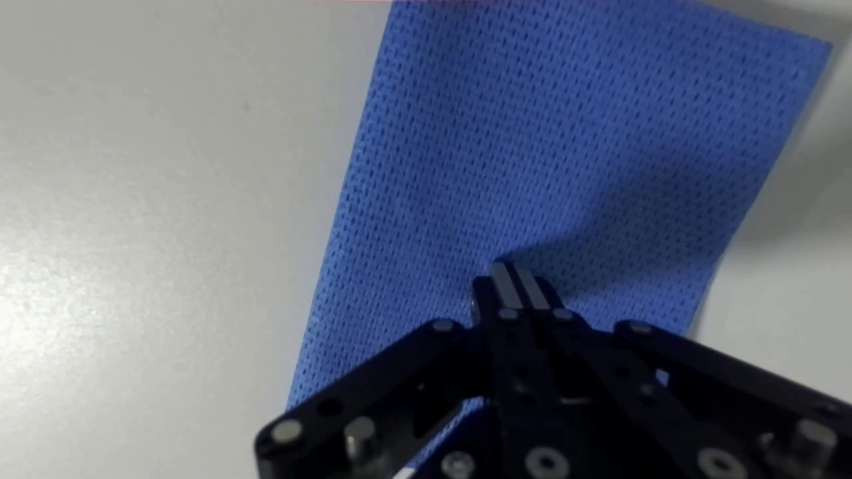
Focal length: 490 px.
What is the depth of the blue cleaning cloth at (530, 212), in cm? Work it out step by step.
True size ≈ 13.5 cm
Edge pixels: (349, 165), (716, 262)
Apparent size = √((716 − 349)² + (262 − 165)²) = 380 px
Depth = focal length × true size ÷ apparent size = 490 × 13.5 ÷ 380 = 17.4 cm
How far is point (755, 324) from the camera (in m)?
0.191
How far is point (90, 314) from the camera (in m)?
0.192
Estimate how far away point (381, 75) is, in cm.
15.9
